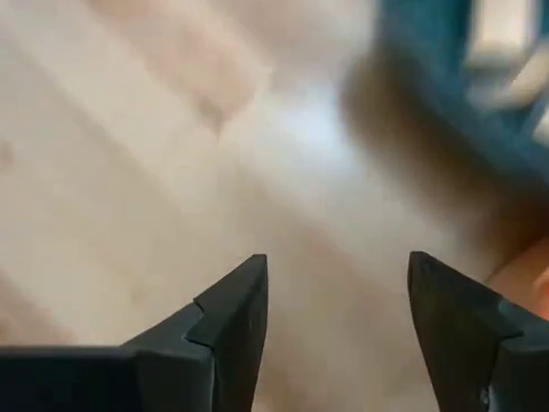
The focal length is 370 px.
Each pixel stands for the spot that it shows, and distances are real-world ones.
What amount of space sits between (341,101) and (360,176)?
0.042 meters

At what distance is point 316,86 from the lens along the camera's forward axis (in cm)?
19.9

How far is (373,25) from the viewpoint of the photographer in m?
0.197

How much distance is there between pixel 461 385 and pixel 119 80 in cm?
21.5

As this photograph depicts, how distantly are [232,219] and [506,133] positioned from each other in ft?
0.470

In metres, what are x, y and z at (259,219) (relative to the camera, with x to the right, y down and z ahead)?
(-0.008, 0.007, 0.201)

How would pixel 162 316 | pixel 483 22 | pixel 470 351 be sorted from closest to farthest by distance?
pixel 470 351 < pixel 483 22 < pixel 162 316

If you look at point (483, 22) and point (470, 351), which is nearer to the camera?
point (470, 351)

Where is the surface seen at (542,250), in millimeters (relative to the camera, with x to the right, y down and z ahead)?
(132, 22, 174)

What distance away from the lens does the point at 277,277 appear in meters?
0.200

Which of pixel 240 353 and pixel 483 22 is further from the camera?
pixel 483 22

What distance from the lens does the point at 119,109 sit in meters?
0.211

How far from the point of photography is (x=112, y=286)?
21.0 centimetres

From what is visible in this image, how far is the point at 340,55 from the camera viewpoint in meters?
0.198

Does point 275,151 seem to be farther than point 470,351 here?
Yes

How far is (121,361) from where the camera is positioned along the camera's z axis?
0.040 metres

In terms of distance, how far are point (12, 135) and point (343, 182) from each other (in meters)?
0.189

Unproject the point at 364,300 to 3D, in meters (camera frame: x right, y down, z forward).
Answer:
(0.048, 0.050, 0.194)

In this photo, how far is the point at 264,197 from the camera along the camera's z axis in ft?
0.660

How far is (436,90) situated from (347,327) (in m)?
0.131

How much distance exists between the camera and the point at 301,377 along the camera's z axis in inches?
7.76

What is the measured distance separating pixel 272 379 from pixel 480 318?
0.158m

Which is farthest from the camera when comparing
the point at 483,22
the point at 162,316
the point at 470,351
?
the point at 162,316
